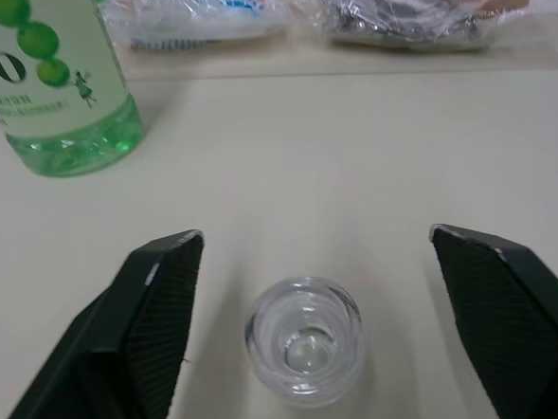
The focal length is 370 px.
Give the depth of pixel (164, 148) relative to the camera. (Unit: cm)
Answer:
19.1 cm
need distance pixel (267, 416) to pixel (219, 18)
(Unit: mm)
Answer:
242 mm
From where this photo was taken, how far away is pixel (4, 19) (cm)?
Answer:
13.5 cm
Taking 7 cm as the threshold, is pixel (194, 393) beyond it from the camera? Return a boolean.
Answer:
True
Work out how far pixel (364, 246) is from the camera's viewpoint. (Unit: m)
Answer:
0.130 m
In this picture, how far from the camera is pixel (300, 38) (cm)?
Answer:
26.6 cm
